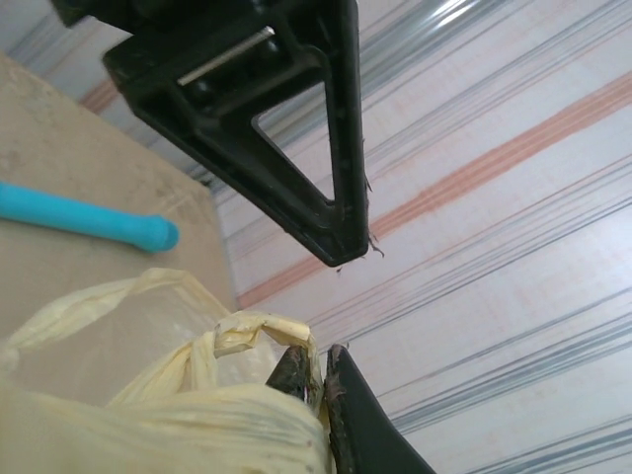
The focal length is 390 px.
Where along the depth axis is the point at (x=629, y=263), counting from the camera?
About 45 cm.
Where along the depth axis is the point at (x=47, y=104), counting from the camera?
About 50 cm.
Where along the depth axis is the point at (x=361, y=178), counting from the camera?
About 11 cm.
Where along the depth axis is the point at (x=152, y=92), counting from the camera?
About 10 cm.
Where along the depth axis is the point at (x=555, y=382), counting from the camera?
About 44 cm.
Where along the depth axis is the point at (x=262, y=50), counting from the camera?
About 11 cm.
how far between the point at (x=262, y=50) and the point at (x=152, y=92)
About 3 cm.
